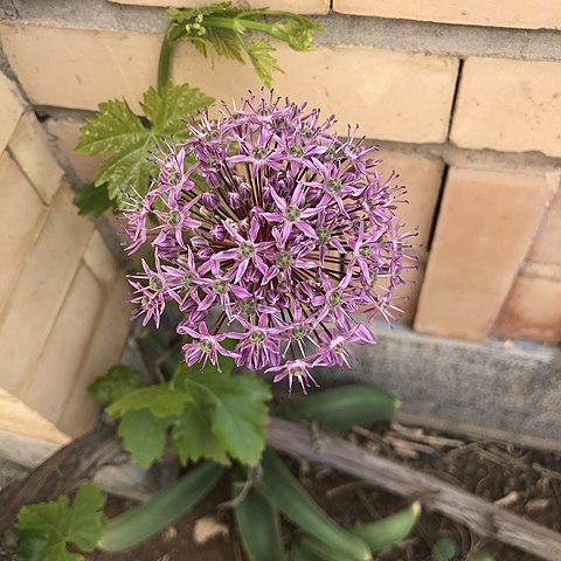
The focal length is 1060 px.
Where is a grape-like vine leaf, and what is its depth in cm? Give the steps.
Location: (137, 134)
Endpoints: (95, 181), (196, 88)
Apparent span = √((196 − 95)² + (181 − 88)²) = 137 px
Actual span ≈ 6.5 cm
Distance = focal length × actual span ÷ apparent span = 1060 × 6.5 ÷ 137 = 50.3 cm
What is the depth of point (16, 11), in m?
0.50
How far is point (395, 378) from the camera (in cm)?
69.4
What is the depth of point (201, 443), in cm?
56.7
